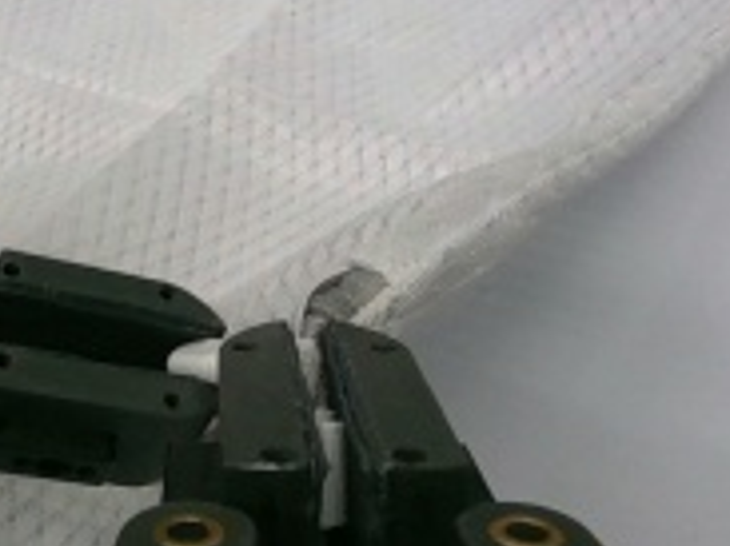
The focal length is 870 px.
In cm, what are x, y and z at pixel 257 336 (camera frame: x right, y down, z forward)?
(-1.4, 0.8, 11.2)

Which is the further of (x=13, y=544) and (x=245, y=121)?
(x=245, y=121)

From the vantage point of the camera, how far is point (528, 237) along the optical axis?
21.9 centimetres

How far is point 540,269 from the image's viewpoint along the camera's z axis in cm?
21.2

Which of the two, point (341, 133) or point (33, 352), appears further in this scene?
point (341, 133)

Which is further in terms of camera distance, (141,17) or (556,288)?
(141,17)

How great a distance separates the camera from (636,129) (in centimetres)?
22.3

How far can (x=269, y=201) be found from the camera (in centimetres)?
23.5

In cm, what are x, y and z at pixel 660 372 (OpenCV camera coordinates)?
(6.1, 2.1, 19.1)

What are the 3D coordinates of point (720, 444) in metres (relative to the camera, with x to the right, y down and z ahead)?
(0.068, 0.034, 0.179)

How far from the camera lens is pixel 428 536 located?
0.252 ft

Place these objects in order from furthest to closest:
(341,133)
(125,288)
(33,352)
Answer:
(341,133)
(125,288)
(33,352)

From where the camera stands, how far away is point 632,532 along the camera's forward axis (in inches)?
6.59

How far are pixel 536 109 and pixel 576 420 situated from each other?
0.323ft

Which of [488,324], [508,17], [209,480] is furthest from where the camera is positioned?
[508,17]

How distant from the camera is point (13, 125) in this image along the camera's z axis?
26.7 cm

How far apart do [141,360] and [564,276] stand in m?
0.103

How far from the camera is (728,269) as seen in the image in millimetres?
208

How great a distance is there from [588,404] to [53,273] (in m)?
0.111

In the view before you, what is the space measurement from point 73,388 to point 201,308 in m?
0.034

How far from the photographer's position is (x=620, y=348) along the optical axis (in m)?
0.196

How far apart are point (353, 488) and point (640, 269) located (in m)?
0.143

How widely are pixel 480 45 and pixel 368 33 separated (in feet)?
0.116
